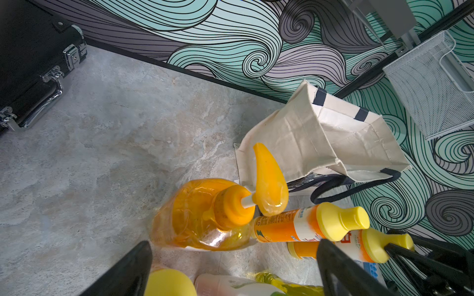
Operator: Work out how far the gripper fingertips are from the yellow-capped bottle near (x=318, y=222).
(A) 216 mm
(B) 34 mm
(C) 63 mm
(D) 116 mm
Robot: A
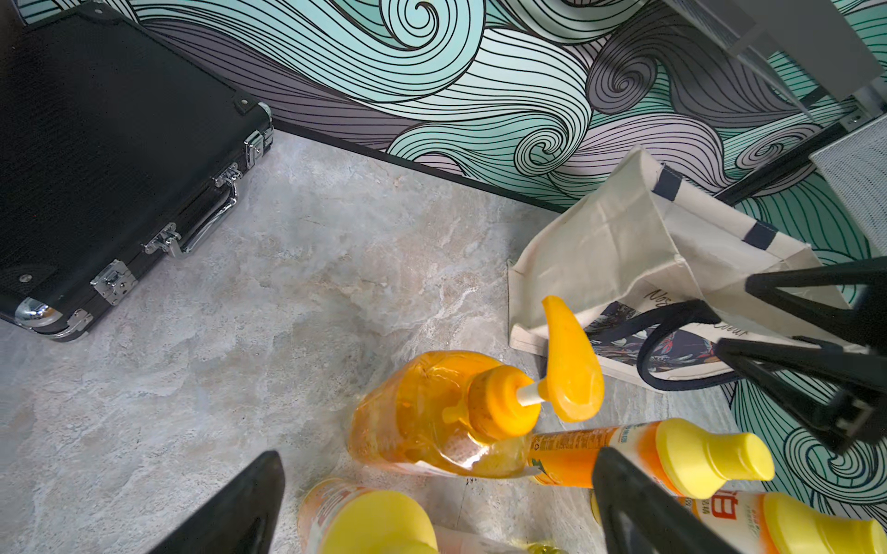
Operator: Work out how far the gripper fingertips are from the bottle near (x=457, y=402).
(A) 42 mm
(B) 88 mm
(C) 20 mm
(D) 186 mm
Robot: B
